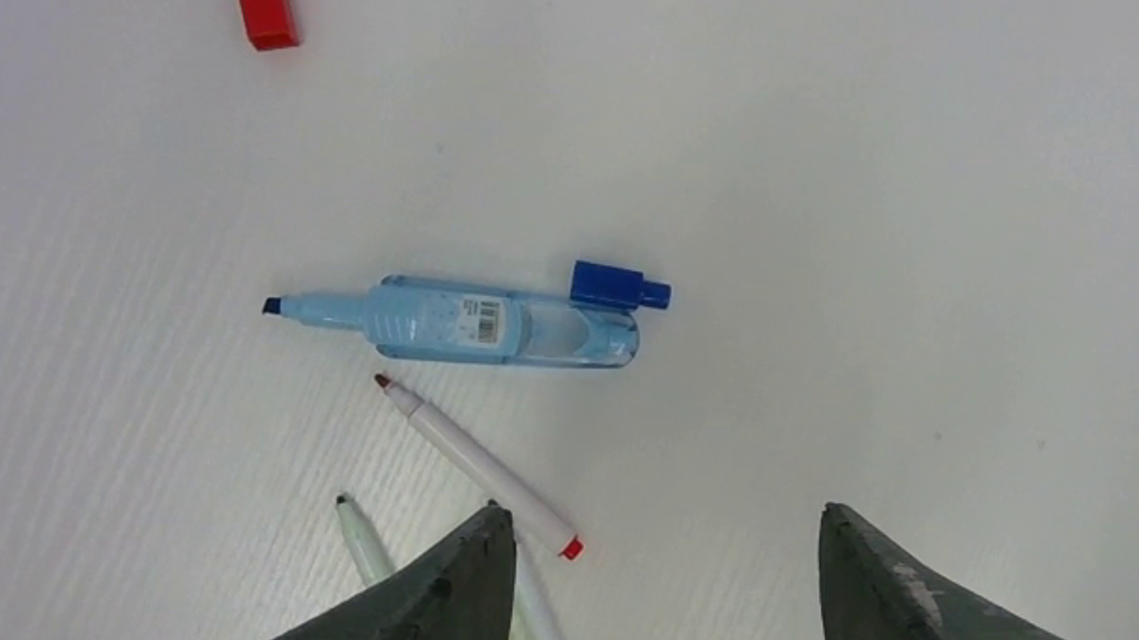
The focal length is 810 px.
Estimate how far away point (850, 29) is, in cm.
29.2
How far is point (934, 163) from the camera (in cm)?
29.9
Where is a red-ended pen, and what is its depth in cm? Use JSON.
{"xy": [457, 446], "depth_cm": 26.6}
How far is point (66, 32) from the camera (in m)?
0.245
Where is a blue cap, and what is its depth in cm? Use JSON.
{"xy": [606, 287], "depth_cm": 26.9}
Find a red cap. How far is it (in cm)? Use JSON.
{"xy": [270, 36], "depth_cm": 25.0}
